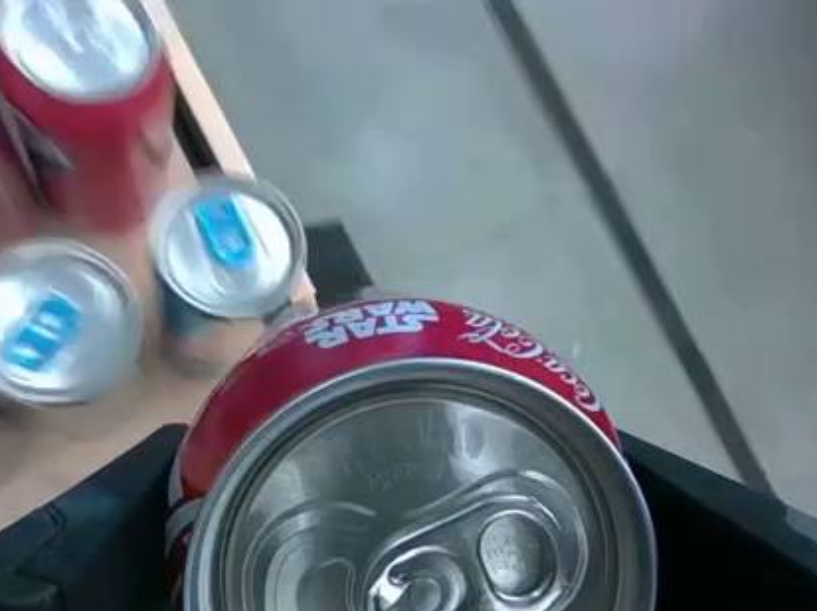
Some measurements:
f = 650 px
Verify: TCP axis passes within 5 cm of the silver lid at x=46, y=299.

no

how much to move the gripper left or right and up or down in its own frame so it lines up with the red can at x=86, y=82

You'd move 10.8 cm to the left and 6.5 cm up.

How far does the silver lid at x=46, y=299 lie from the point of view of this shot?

Roughly 20.5 cm from the viewpoint.

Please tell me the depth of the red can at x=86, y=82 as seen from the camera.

About 23.5 cm.

